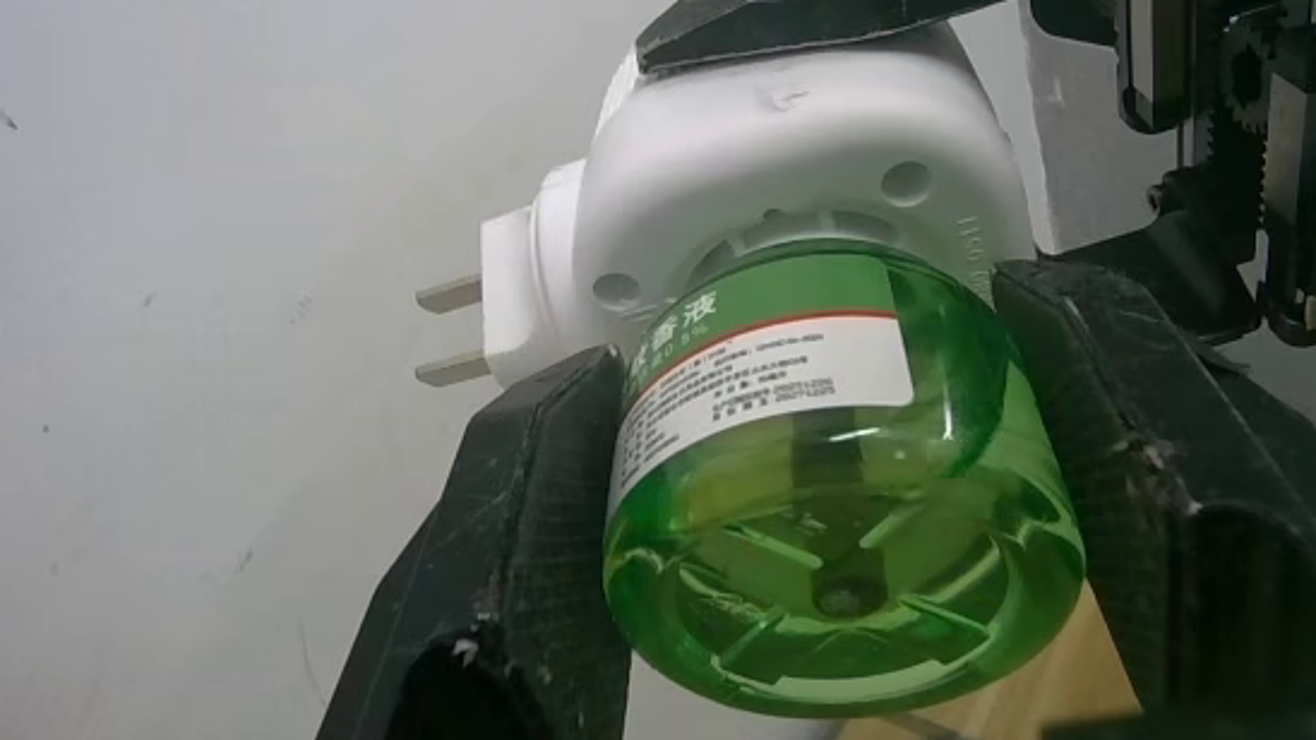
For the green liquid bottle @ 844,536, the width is 3.8 centimetres.
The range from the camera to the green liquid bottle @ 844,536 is 7.7 centimetres.
